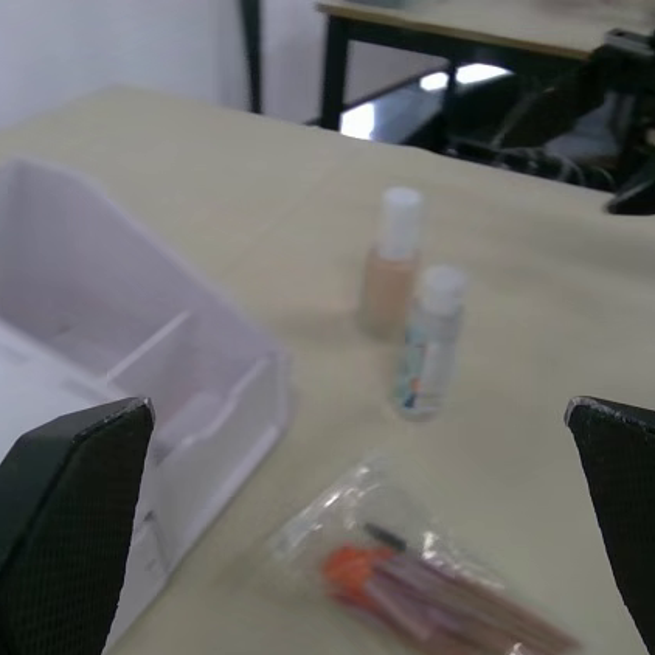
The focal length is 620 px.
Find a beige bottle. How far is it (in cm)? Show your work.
Pixel: (393, 259)
Edge pixels: (377, 337), (407, 188)
Size in the image = √((407 − 377)² + (337 − 188)²) = 152 px
Physical size ≈ 11.2 cm
Depth = focal length × physical size / size in the image = 620 × 11.2 / 152 = 45.7 cm
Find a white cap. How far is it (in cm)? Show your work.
Pixel: (401, 202)
Edge pixels: (396, 259), (404, 188)
Size in the image = √((404 − 396)² + (259 − 188)²) = 71 px
Physical size ≈ 4.7 cm
Depth = focal length × physical size / size in the image = 620 × 4.7 / 71 = 41.0 cm
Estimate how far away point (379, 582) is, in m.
0.306
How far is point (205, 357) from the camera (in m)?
0.358
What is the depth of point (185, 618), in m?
0.299
